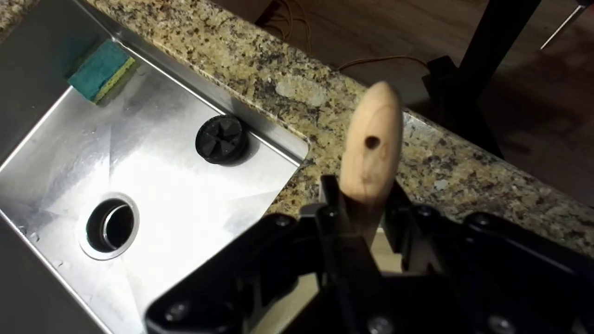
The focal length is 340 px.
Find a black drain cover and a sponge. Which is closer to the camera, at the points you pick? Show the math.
Black drain cover: at (221, 138), depth ≈ 54.5 cm
Sponge: at (102, 71), depth ≈ 62.9 cm
Comparison: 54.5 < 62.9
Answer: black drain cover
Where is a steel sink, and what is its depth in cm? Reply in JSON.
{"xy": [176, 199], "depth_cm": 56.4}
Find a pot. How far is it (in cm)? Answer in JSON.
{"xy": [288, 306], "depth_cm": 30.6}
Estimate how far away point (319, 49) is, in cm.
135.9
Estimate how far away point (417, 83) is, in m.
1.25
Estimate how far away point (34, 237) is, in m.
0.58
